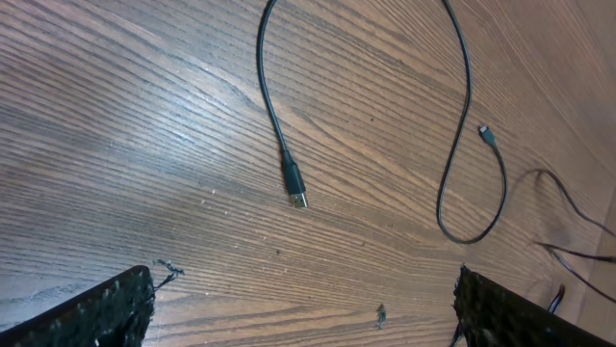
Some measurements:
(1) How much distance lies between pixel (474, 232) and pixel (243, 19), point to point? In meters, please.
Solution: 0.395 meters
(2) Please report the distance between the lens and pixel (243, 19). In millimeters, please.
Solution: 229 millimeters
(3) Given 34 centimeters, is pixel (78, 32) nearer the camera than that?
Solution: Yes
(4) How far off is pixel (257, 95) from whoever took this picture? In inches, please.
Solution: 9.5 inches
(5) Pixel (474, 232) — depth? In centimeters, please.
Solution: 43.3 centimeters
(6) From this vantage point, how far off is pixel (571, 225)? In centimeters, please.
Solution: 62.0 centimeters
